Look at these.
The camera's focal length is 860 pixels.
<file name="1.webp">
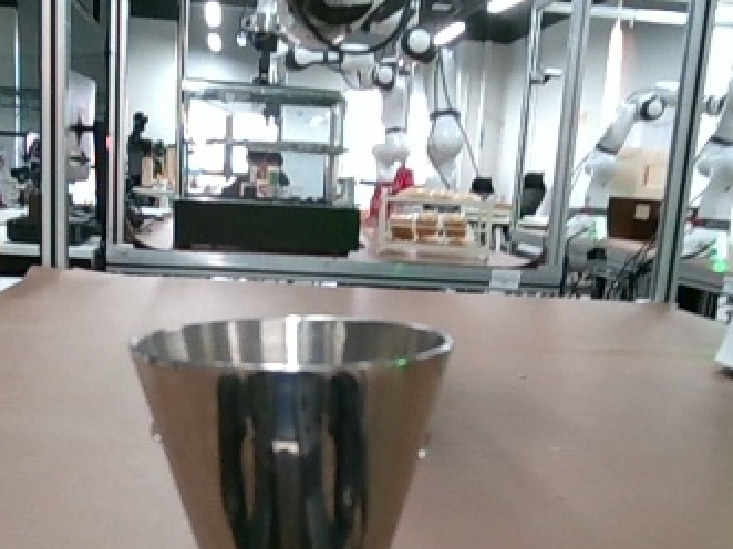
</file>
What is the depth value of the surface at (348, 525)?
106 millimetres

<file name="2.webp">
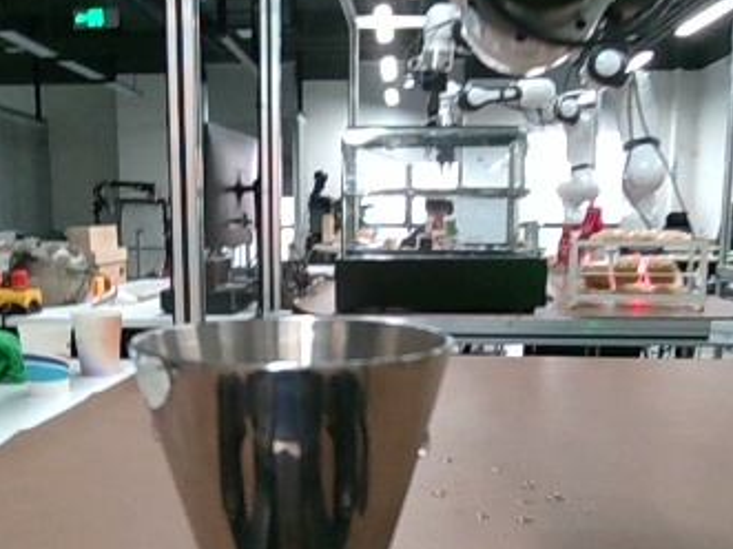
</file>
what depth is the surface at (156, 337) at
116 millimetres

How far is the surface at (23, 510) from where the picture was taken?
599 millimetres

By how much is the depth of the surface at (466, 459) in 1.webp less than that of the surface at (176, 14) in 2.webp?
650 millimetres

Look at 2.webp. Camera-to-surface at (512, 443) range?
794 millimetres

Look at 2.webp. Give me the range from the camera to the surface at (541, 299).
2030 millimetres

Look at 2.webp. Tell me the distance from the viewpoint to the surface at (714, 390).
1050 millimetres

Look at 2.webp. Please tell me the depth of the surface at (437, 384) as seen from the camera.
110 millimetres

